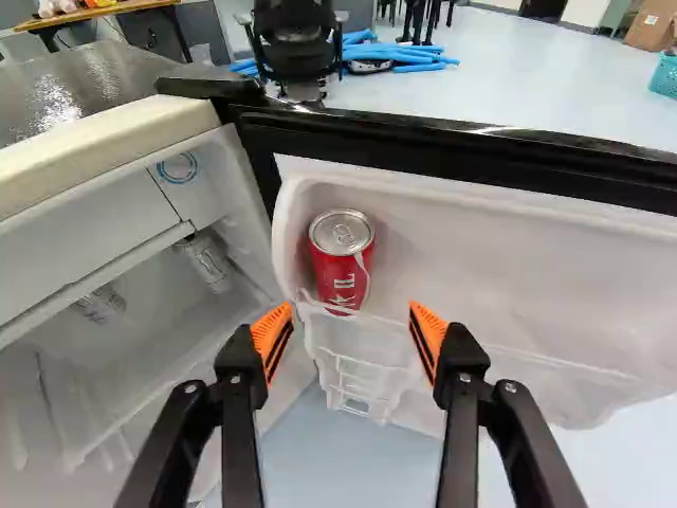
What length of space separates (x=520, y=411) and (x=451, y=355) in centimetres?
3.5

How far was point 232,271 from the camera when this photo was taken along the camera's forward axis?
0.55 metres

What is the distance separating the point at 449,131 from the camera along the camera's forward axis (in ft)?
0.53

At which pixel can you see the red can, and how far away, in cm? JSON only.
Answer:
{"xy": [342, 264], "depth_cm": 20.1}

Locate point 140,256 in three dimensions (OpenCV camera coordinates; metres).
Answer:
(-0.246, -0.008, 0.295)

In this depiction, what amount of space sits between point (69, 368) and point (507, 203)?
78.8 centimetres

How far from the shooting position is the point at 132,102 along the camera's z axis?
7.64 inches

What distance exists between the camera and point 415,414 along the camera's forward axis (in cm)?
65.0

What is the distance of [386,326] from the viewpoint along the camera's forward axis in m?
0.26

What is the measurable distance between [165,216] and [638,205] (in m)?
0.43

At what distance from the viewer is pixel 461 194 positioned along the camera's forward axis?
0.18 metres

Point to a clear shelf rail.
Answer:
(360,337)

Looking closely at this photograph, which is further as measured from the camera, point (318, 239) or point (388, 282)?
point (388, 282)

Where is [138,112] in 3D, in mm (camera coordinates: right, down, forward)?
(-154, -110, 181)

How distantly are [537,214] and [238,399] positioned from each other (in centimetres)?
21.4

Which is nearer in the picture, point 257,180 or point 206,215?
point 257,180

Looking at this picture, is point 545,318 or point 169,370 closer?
point 545,318

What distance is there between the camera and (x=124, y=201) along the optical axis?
252 mm

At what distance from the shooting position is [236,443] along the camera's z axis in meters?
0.09
